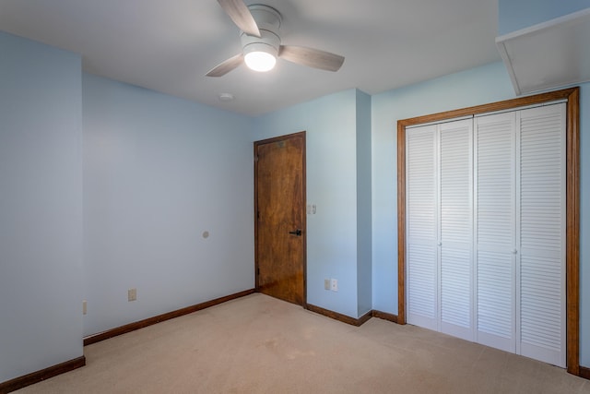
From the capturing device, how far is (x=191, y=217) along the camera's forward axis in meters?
3.32

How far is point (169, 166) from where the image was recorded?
3.14 m

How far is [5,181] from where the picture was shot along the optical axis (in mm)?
1934

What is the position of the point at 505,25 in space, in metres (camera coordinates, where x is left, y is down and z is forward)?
(-1.10, -0.89, 1.50)

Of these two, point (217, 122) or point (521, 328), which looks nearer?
point (521, 328)

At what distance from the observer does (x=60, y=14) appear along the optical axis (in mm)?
1729

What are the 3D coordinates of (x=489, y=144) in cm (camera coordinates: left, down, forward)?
(-166, -45, 246)

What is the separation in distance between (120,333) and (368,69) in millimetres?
3309

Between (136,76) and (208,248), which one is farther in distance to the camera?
(208,248)

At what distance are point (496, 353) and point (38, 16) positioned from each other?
13.2 feet

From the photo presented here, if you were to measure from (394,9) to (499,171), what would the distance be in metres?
1.61

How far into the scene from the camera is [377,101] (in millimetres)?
3109

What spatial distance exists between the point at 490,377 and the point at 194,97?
12.0ft

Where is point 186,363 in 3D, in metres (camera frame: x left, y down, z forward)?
(0.85, 1.30, 2.25)

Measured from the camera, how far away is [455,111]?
2590 millimetres

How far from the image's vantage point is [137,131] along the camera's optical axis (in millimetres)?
2902

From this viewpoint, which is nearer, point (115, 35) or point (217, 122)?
point (115, 35)

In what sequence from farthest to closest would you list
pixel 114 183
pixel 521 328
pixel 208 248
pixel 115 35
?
pixel 208 248
pixel 114 183
pixel 521 328
pixel 115 35

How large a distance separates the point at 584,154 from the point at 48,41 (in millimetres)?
3884

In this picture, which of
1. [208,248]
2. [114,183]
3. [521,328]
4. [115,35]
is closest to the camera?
[115,35]

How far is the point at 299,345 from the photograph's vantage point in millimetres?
2508

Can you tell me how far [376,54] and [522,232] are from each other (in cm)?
183

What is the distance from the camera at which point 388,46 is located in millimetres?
2109
